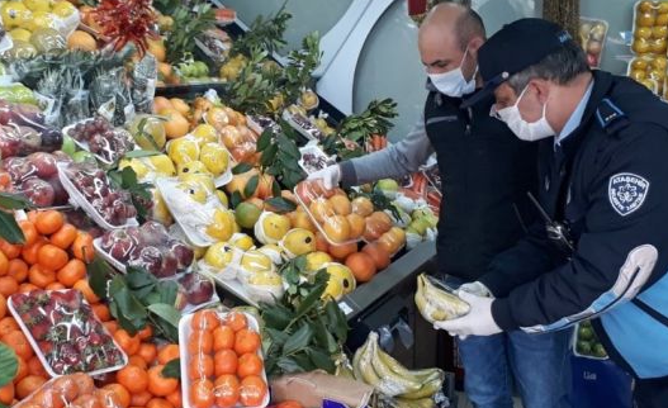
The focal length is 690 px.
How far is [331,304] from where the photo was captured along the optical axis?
243 centimetres

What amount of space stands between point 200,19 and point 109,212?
1.95 m

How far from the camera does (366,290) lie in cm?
288

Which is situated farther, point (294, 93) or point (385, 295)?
point (294, 93)

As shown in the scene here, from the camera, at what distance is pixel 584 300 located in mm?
1776

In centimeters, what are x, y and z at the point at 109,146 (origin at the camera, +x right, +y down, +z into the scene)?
(-91, -23, 279)

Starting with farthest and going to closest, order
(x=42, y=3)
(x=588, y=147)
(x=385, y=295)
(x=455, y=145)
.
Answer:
1. (x=42, y=3)
2. (x=385, y=295)
3. (x=455, y=145)
4. (x=588, y=147)

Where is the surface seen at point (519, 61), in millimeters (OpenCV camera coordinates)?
(492, -379, 1820)

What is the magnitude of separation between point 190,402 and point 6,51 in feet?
6.62

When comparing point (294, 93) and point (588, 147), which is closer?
point (588, 147)

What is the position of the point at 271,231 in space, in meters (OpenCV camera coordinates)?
(-0.26, 0.11, 2.91)

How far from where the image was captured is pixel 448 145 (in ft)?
8.30

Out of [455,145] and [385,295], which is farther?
[385,295]

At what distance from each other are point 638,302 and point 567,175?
1.28ft

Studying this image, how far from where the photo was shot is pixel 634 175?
1.64m

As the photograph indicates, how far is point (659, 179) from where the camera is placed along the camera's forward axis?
163 centimetres

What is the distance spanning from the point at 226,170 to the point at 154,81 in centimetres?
59

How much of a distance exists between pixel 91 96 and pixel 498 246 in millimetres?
1886

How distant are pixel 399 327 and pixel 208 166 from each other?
109 cm

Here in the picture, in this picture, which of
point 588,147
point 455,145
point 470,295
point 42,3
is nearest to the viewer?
point 588,147

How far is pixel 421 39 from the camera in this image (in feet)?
8.14

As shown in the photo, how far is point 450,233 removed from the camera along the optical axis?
2.62 metres

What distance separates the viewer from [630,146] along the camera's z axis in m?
1.67
